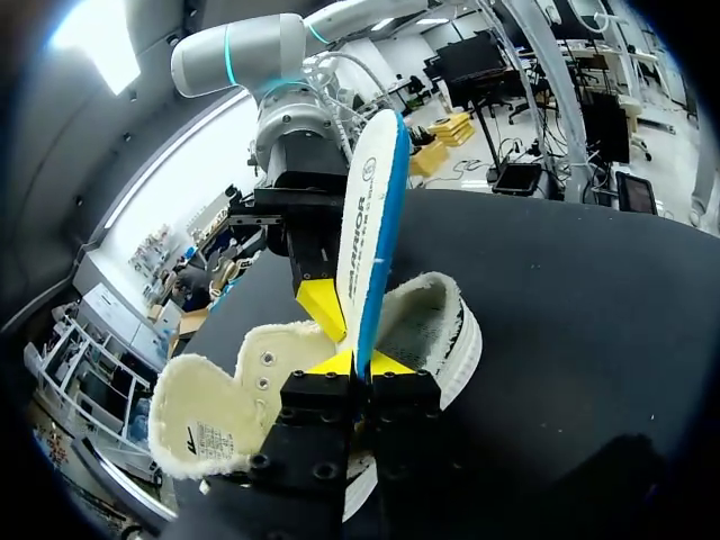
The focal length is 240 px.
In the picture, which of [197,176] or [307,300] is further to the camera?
[197,176]

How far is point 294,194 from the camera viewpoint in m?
0.169

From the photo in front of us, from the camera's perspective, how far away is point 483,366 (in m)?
0.139

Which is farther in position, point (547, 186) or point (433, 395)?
point (547, 186)

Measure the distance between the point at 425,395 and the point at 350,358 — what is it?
0.043 metres

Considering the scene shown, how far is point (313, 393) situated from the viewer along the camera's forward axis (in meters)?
0.077

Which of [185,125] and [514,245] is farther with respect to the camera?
[185,125]

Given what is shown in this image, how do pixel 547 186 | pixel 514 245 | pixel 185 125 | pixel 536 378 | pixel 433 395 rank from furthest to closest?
1. pixel 185 125
2. pixel 547 186
3. pixel 514 245
4. pixel 536 378
5. pixel 433 395

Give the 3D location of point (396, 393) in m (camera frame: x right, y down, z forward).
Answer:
(0.013, 0.047, 0.078)

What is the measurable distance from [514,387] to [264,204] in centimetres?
21.1

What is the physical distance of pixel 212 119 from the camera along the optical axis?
3.181 metres

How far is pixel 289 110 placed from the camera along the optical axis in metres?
0.198

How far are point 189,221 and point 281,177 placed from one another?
4.500m

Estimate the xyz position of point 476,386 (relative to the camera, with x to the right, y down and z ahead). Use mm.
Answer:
(77, 82, 131)

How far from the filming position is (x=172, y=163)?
3008 millimetres

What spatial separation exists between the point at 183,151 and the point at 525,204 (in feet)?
16.065

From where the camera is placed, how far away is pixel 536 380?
0.353ft

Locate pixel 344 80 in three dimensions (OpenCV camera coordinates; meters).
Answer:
(-0.372, -3.967, 3.998)

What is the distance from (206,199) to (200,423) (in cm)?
452.3

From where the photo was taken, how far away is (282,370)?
0.422 feet

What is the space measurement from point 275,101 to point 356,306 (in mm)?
251

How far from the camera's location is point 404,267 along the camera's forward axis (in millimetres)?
255

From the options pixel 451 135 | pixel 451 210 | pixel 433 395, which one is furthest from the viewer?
pixel 451 135
